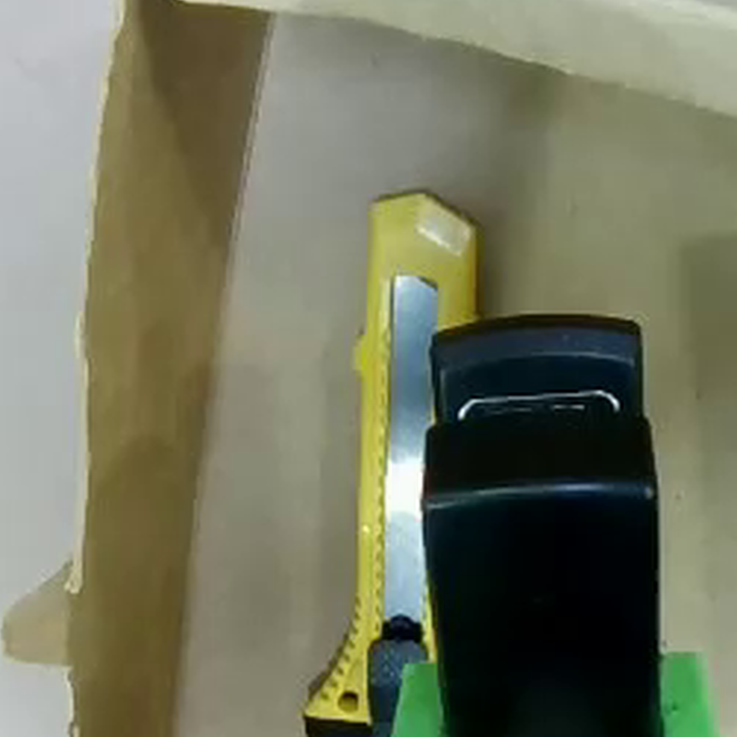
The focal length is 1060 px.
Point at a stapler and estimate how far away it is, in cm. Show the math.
Position in the image: (541, 667)
Edges: (441, 676), (658, 667)
Apparent size = sqrt((658 - 441)^2 + (676 - 667)^2) = 217 px
Real size: about 2.5 cm
Depth = focal length * real size / apparent size = 1060 * 2.5 / 217 = 12.2 cm
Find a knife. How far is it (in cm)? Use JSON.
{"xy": [391, 468], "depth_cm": 23.6}
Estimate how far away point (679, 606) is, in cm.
25.2
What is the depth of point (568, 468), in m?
0.114
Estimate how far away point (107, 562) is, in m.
0.176
